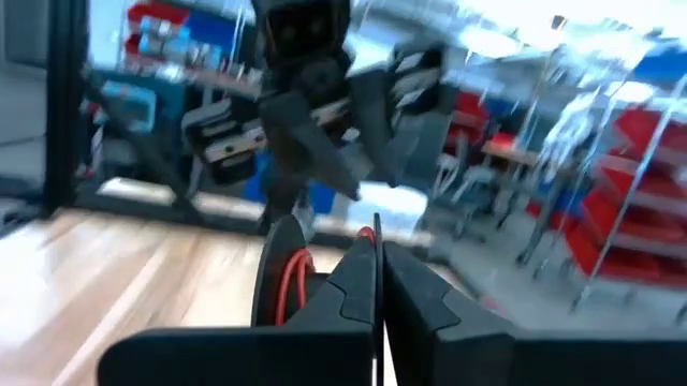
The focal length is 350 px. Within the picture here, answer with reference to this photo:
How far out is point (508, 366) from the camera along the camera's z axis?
0.039 meters

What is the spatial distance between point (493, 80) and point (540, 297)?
2.956 meters

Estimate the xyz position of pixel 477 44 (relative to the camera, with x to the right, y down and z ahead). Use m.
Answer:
(1.710, -1.947, 4.473)

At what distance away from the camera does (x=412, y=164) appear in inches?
121.27

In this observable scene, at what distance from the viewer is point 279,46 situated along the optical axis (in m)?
0.222

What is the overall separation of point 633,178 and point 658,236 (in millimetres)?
550

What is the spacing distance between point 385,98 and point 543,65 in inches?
197.84

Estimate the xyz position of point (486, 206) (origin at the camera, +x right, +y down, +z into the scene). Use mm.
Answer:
(1492, 123, 3652)

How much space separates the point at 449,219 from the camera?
150.70 inches

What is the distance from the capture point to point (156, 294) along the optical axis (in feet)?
1.418

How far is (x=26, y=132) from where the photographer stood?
3177mm

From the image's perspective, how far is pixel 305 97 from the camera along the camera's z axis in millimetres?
230

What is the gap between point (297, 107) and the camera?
0.210 meters

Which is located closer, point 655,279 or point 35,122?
point 655,279

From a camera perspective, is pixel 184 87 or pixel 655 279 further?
pixel 655 279

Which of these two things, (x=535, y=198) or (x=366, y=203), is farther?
(x=535, y=198)

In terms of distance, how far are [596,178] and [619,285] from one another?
2.815 feet

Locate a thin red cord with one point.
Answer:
(368, 233)
